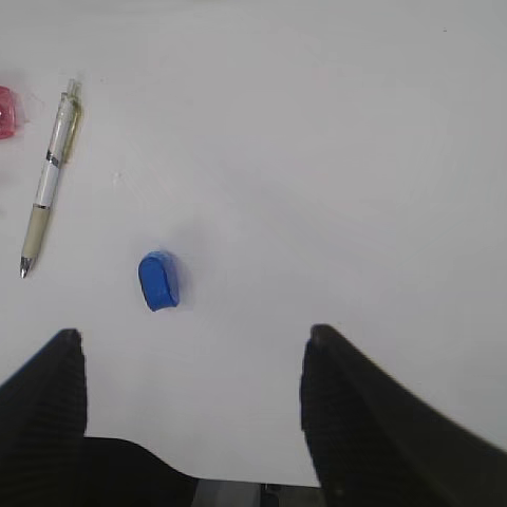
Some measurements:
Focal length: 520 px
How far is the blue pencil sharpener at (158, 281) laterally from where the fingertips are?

left 17 mm

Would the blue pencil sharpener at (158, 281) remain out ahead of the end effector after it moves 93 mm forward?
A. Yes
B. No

A.

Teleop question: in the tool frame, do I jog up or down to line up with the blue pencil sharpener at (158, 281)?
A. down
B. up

A.

